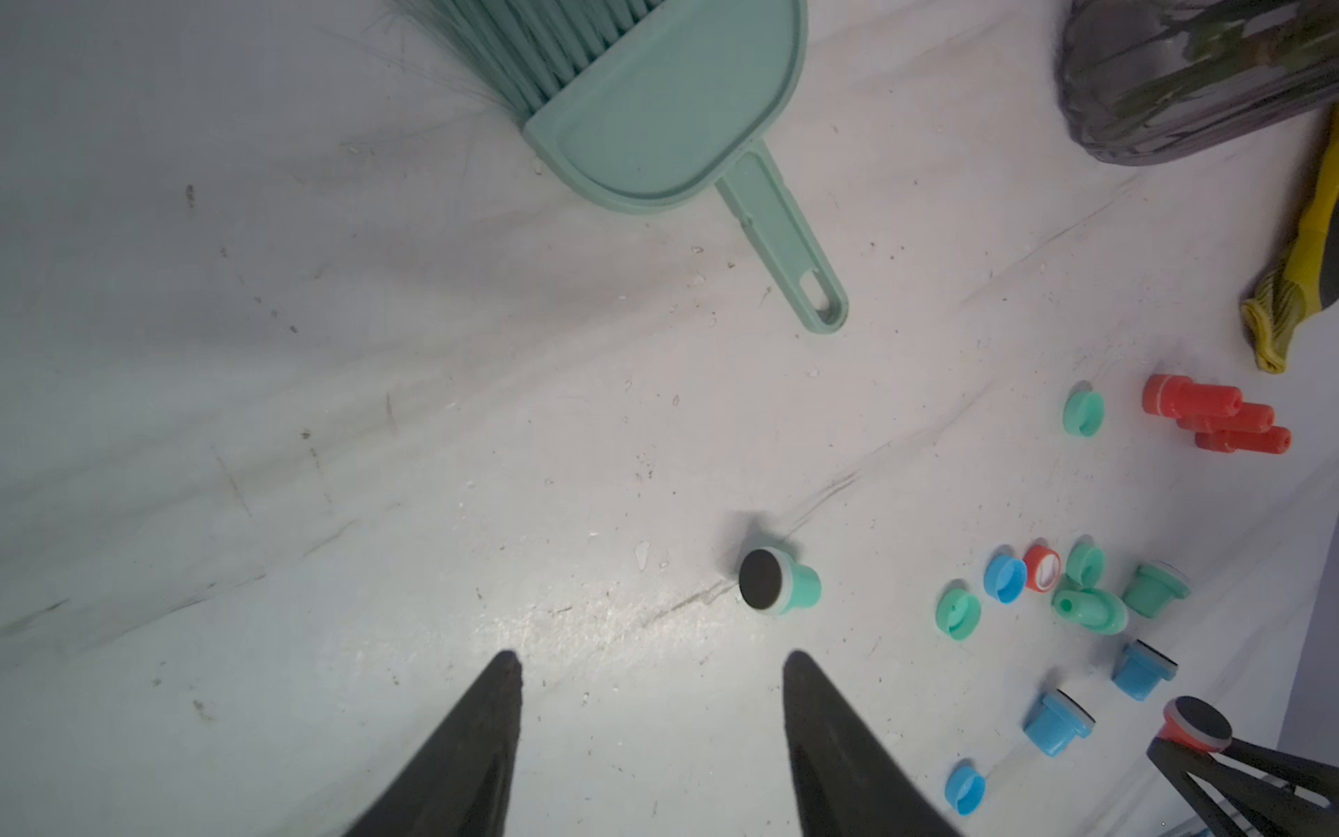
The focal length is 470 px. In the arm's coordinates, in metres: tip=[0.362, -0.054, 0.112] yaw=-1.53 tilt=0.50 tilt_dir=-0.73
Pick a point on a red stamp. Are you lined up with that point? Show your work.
Red stamp: pixel (1197, 724)
Where the gripper would land: (573, 523)
Gap right in the picture ≈ 0.355 m
Gap up in the picture ≈ -0.146 m
Picture right, in the arm's axes = (cos(yaw), sin(yaw)) = (cos(-1.53), sin(-1.53)) = (0.041, -0.999)
Picture up, in the arm's axes = (-sin(yaw), cos(yaw)) = (0.999, 0.041)
Move = gap right * picture right + gap up * picture up = 0.355 * (0.041, -0.999) + (-0.146) * (0.999, 0.041) = (-0.131, -0.361) m
Goal = tip + move = (0.362, -0.054) + (-0.131, -0.361) = (0.231, -0.415) m
Distance to move = sqrt((-0.131)^2 + (-0.361)^2) = 0.384 m
Lined up (within 0.02 m)? 0.384 >= 0.02, so no
